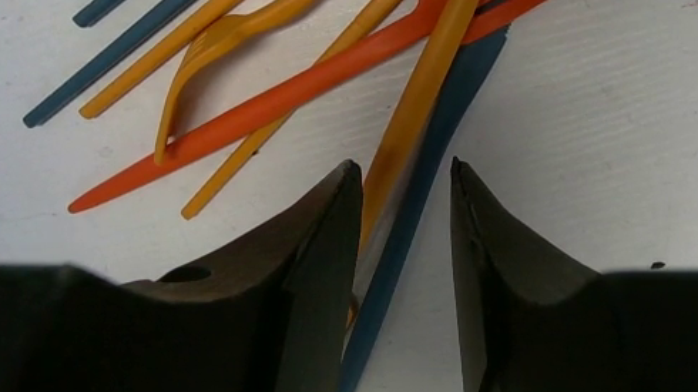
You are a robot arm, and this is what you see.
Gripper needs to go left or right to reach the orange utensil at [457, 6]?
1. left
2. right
2
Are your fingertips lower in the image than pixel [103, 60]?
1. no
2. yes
2
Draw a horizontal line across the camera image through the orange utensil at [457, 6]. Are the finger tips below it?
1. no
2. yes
2
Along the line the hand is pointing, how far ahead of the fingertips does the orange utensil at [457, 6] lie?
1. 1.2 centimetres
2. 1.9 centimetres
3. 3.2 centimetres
3
